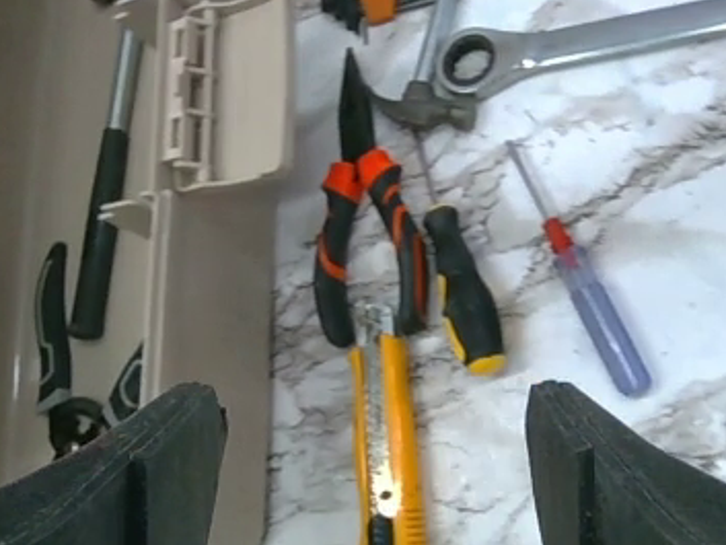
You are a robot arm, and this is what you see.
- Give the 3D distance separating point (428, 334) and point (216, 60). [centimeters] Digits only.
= 16.0
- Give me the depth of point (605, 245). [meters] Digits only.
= 0.361
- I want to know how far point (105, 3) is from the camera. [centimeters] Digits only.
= 54.3
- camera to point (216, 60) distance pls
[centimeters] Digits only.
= 37.0
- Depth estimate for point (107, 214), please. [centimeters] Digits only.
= 35.9
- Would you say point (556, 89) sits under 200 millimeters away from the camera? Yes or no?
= no
